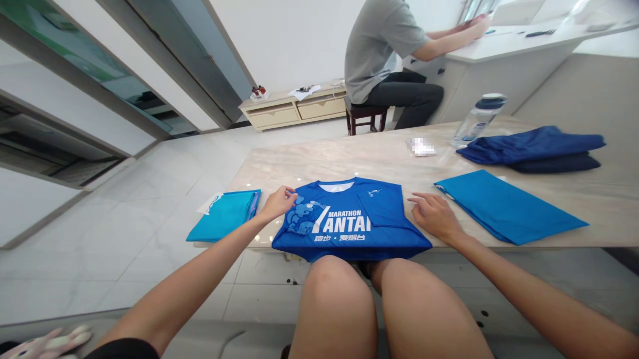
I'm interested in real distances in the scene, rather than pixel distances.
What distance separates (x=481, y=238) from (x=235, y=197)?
77.9cm

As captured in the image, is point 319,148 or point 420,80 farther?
point 420,80

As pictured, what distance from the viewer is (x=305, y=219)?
0.518 m

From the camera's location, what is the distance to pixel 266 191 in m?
0.657

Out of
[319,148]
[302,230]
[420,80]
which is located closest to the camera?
[302,230]

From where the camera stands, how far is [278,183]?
2.242 feet

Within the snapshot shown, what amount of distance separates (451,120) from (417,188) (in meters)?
0.719

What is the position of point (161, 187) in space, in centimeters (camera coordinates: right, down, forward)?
(-168.6, 10.0, 169.1)

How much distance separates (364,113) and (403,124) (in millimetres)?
292

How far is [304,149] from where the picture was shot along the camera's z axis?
832 millimetres

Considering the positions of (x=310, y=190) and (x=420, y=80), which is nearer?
(x=310, y=190)

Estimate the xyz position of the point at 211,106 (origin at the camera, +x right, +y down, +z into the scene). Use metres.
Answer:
(-1.506, -1.403, 2.221)

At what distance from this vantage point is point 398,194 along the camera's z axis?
510mm

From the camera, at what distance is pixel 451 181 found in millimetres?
503

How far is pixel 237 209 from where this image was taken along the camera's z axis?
1.846 feet

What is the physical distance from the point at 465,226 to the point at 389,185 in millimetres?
238

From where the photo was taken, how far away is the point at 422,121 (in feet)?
3.162

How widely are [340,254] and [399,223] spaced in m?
0.285

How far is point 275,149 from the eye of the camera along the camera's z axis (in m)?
0.917

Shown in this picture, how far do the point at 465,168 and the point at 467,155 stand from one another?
0.077 m

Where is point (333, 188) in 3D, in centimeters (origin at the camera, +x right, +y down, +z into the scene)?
(6.3, 4.3, 59.1)

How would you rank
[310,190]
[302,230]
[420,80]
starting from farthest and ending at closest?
[420,80]
[310,190]
[302,230]
